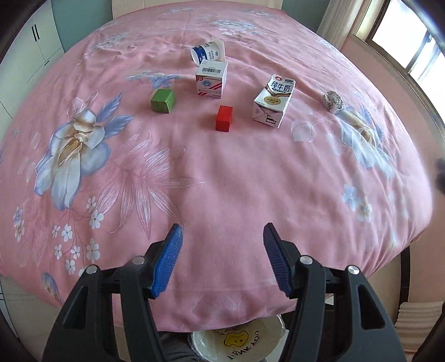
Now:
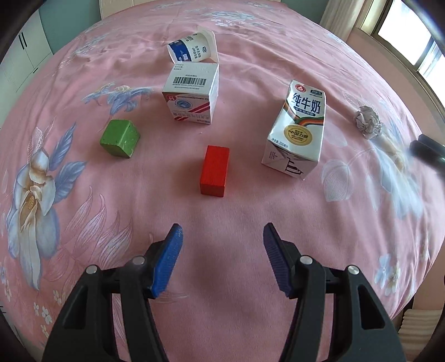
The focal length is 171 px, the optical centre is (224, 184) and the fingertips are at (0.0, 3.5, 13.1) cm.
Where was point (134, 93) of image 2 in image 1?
[169, 78]
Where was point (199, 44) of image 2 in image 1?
[213, 49]
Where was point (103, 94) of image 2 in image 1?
[144, 77]
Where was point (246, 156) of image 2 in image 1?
[243, 115]
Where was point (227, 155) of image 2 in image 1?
[231, 110]
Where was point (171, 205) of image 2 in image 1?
[197, 135]
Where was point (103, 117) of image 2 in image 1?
[146, 90]
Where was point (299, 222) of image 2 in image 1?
[275, 148]
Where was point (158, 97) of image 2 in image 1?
[187, 80]
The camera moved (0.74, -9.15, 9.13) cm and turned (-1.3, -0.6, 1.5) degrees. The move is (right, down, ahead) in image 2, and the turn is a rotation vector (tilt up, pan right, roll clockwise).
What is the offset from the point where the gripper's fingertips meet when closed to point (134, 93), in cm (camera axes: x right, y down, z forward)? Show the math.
In image 1: (169, 78)
Lens distortion: too large to triangulate
Estimated depth ≈ 17.7 cm
Right of the camera ≈ -11.8 cm
Down from the camera ≈ -11.9 cm
From the fingertips = (right, down, depth) − fingertips = (-11.8, -11.9, 17.7) − (0.0, 3.5, 13.1) = (-11.8, -15.4, 4.6) cm
Would the fingertips close on that exact spot? no
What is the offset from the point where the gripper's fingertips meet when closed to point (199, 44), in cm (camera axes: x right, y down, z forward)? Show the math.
In image 1: (213, 49)
Lens distortion: too large to triangulate
Estimated depth ≈ 17.7 cm
Right of the camera ≈ -3.5 cm
Down from the camera ≈ -19.8 cm
From the fingertips = (right, down, depth) − fingertips = (-3.5, -19.8, 17.7) − (0.0, 3.5, 13.1) = (-3.5, -23.3, 4.6) cm
Would the fingertips close on that exact spot? no
